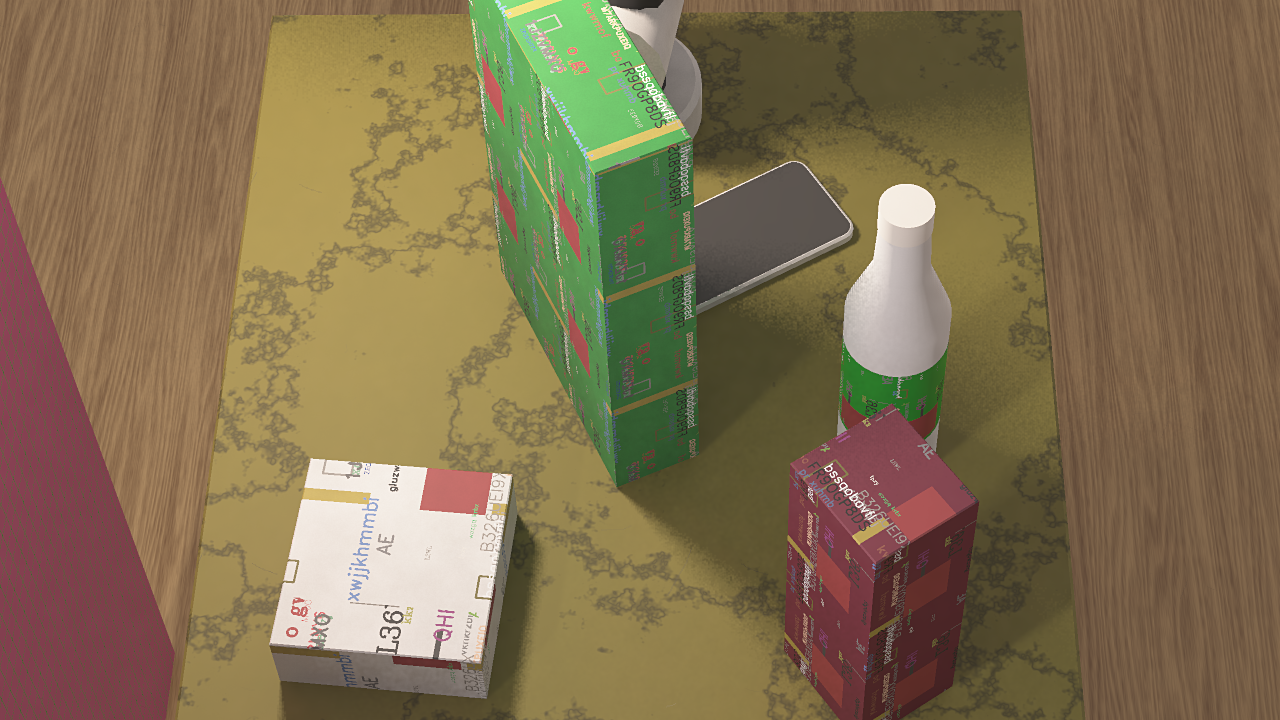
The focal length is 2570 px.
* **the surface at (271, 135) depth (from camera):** 1.7 metres.
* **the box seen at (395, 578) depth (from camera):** 1.5 metres.
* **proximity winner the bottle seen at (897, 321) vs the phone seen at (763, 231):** The bottle.
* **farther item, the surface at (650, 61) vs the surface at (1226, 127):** The surface at (1226, 127).
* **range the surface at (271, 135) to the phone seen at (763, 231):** 0.3 metres.
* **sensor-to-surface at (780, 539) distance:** 1.5 metres.
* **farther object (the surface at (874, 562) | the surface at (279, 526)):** The surface at (279, 526).
